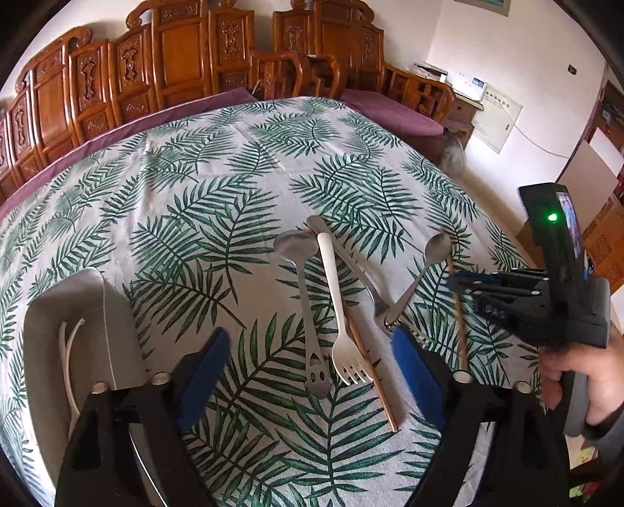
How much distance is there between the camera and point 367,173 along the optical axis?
0.333 metres

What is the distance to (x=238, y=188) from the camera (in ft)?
0.925

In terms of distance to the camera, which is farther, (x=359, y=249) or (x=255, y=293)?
(x=359, y=249)

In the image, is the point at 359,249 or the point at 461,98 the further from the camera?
the point at 461,98

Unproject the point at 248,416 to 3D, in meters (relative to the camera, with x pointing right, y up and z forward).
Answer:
(-0.045, -0.109, 0.144)

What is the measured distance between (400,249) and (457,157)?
63.24 inches

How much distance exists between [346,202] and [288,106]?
1.233ft

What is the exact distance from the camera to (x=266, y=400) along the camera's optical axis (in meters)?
0.153

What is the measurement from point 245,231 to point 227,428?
7.32 inches

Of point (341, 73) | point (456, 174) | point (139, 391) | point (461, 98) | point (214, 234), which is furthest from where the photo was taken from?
point (456, 174)

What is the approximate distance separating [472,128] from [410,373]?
1.848m

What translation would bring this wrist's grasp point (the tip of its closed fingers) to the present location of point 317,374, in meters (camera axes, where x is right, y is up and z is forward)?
(0.005, -0.048, 0.039)

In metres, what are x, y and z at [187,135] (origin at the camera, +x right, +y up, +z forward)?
(-0.238, 0.249, 0.368)

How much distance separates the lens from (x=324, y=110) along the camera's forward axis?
0.491m

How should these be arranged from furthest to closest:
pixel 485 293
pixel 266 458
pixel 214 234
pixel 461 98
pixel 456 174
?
pixel 456 174 → pixel 461 98 → pixel 214 234 → pixel 485 293 → pixel 266 458

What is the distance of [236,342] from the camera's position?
0.177 metres

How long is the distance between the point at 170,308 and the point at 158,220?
0.121m

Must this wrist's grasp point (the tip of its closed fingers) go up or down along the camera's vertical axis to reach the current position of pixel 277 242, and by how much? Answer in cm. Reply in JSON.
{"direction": "up", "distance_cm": 5.8}

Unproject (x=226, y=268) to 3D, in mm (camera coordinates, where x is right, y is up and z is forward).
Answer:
(-80, -2, 214)

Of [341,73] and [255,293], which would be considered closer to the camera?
[255,293]

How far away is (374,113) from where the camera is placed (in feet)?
2.509

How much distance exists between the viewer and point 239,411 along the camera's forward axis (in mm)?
145

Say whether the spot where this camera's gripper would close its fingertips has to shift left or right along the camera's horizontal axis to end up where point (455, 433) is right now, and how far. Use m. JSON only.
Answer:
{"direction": "right", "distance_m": 0.042}

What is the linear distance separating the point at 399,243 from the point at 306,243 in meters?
0.107

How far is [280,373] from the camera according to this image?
0.548 ft

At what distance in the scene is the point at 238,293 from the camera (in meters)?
0.201

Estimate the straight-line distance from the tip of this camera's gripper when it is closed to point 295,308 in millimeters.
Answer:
71
